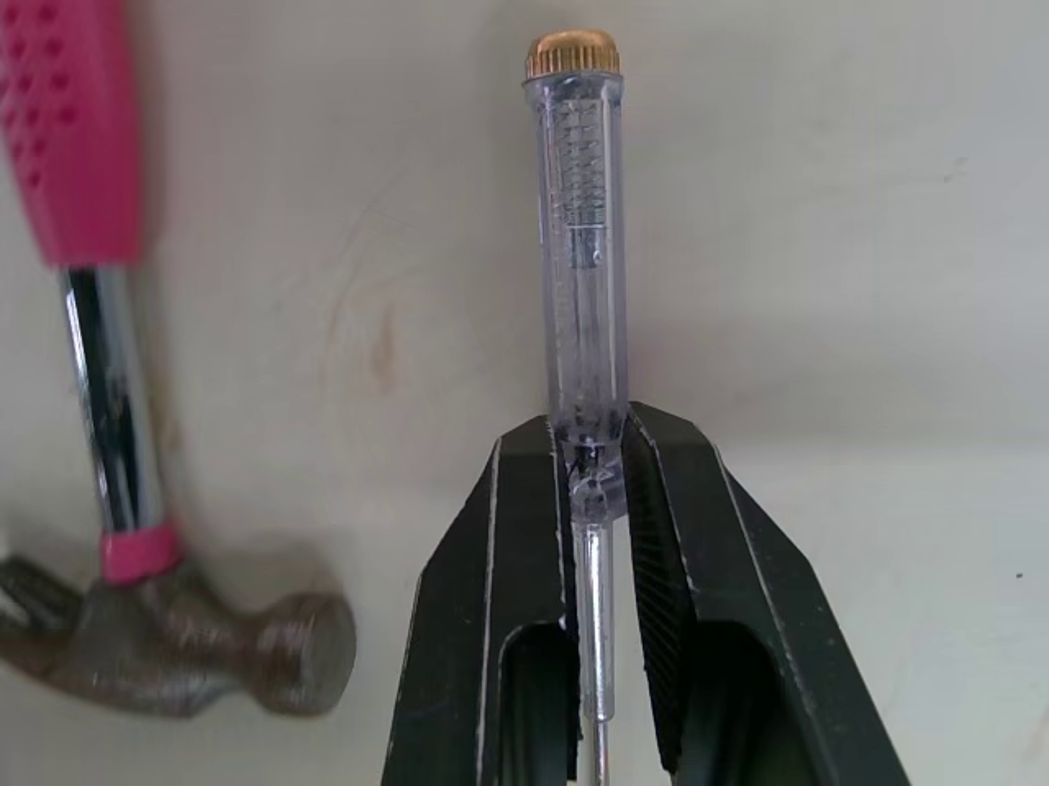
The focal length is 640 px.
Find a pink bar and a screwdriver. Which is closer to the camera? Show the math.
Pink bar: at (133, 555), depth: about 11.1 cm
Screwdriver: at (574, 85), depth: about 8.5 cm
Depths: 8.5 < 11.1
Closer to the camera: screwdriver
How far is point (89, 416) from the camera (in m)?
0.109
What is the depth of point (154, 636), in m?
0.108
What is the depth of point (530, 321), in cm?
10.2
